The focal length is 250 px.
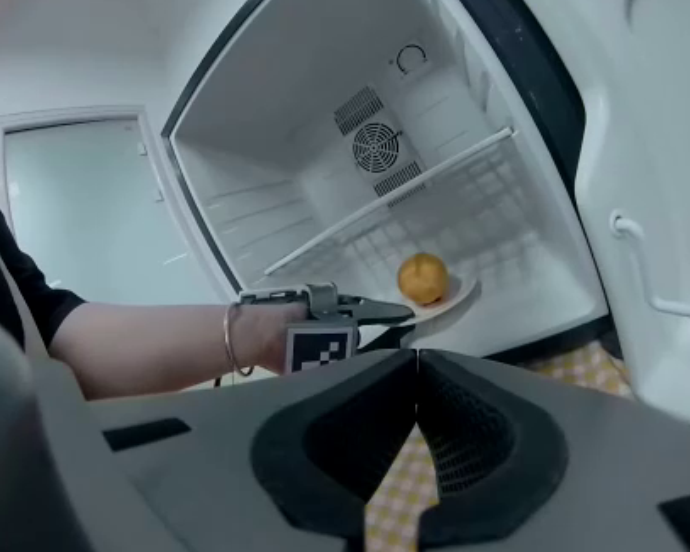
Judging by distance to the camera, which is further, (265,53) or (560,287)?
(265,53)

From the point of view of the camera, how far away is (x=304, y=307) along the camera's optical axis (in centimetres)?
25.7

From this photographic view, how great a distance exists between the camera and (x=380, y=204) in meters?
0.260

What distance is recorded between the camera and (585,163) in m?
0.058

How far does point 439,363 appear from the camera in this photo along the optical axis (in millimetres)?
94

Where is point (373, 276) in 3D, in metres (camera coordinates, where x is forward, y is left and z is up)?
(0.515, -0.056, -0.002)

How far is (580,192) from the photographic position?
6.0cm

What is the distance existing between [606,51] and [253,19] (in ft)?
1.018

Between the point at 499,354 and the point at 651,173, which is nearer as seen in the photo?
the point at 651,173

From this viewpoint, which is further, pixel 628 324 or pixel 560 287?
pixel 560 287

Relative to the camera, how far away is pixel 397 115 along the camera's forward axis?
34.9 cm

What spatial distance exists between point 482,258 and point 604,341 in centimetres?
23.9

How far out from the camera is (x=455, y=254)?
405mm

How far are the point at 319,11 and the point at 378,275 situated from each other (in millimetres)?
434

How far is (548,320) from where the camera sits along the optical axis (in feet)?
0.620

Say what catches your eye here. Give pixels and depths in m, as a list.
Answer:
- food (421, 278): 0.340 m

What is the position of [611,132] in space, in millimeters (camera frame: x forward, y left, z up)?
(51, -95, 50)

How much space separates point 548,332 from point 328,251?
38.8cm
